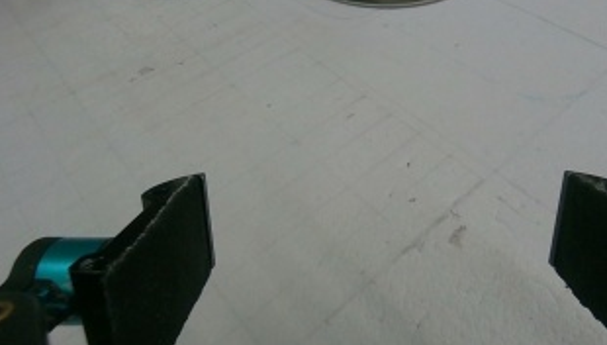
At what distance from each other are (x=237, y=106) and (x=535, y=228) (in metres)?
0.16

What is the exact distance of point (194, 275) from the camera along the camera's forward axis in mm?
92

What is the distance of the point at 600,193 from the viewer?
7.9 cm

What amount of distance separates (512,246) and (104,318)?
0.501ft

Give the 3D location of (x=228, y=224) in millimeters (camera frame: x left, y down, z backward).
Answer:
(32, 22, -186)

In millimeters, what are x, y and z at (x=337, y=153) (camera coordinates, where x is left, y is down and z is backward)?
(-17, -9, -205)

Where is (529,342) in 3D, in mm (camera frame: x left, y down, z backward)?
(-80, 60, -143)

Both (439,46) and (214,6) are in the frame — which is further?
(214,6)

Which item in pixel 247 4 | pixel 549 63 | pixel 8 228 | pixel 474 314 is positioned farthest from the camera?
pixel 247 4

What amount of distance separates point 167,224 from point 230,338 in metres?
0.09

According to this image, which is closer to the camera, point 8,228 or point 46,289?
point 46,289

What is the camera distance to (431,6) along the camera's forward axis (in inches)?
10.87

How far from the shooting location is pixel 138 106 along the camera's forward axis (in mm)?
239

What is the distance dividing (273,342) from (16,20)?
291 mm

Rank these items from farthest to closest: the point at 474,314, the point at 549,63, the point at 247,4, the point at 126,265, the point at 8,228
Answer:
1. the point at 247,4
2. the point at 549,63
3. the point at 8,228
4. the point at 474,314
5. the point at 126,265

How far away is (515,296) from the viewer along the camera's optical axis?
153 mm

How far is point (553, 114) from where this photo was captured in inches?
8.18

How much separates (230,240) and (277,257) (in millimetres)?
22

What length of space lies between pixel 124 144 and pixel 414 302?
0.16m

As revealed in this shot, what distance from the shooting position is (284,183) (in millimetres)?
197

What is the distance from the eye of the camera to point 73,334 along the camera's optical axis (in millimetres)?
160

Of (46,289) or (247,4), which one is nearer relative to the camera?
(46,289)

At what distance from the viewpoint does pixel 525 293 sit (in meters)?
0.15
